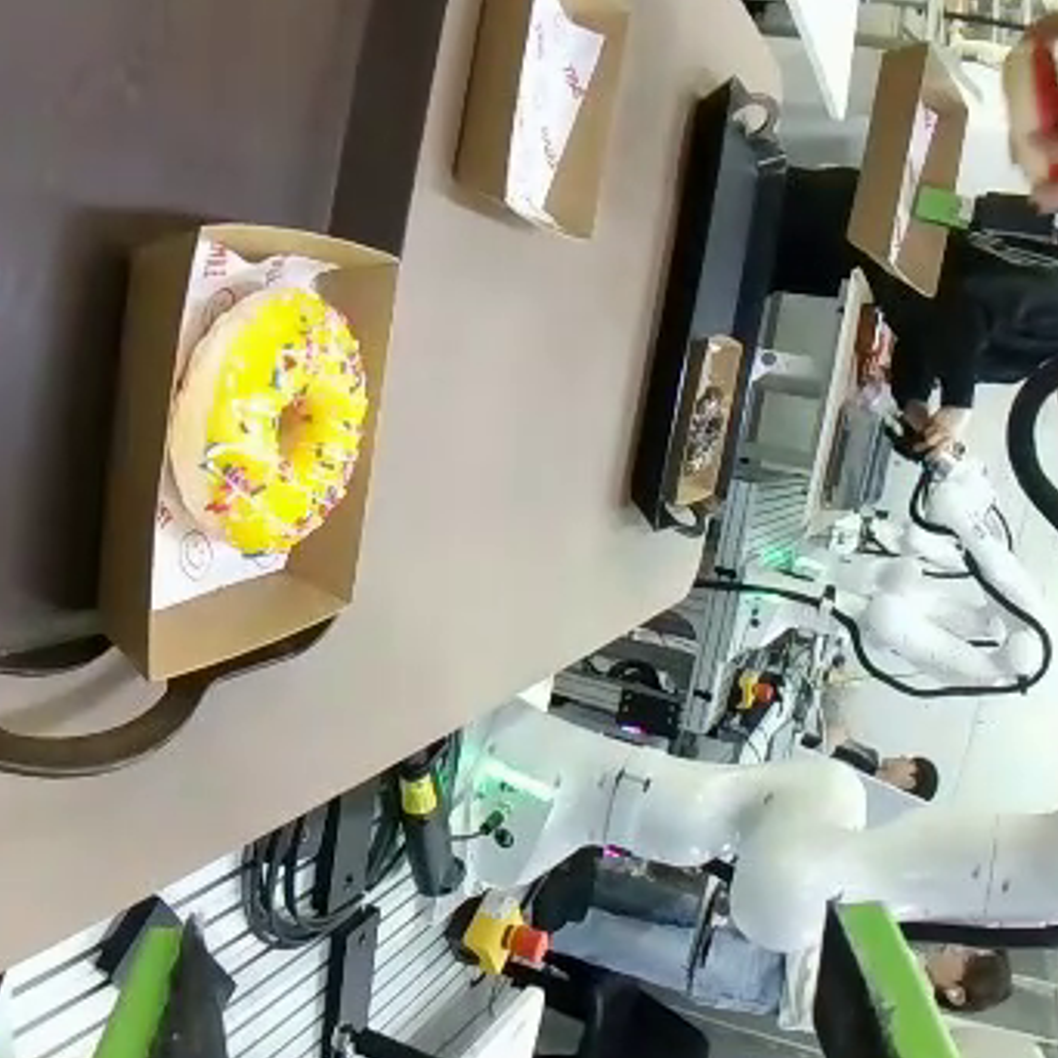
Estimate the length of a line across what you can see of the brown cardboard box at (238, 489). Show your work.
Real size ≈ 14.8 cm
Edges: (218, 662), (269, 229)
Size in pixels = √((269 − 218)² + (662 − 229)²) = 436 px
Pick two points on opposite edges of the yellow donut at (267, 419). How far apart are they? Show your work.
Real size ≈ 9.0 cm
Edges: (225, 539), (314, 295)
Size in pixels = √((314 − 225)² + (539 − 295)²) = 260 px
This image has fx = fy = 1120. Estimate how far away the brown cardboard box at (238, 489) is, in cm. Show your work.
Depth = focal length × real size ÷ size in pixels = 1120 × 14.8 ÷ 436 = 38.0 cm
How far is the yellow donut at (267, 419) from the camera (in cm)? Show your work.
Depth = focal length × real size ÷ size in pixels = 1120 × 9.0 ÷ 260 = 38.8 cm
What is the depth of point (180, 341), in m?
0.313
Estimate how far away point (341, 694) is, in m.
0.537
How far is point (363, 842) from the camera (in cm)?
92.5
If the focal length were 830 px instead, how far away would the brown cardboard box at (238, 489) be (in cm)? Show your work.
Depth = focal length × real size ÷ size in pixels = 830 × 14.8 ÷ 436 = 28.2 cm
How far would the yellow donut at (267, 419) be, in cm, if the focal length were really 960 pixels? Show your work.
Depth = focal length × real size ÷ size in pixels = 960 × 9.0 ÷ 260 = 33.2 cm
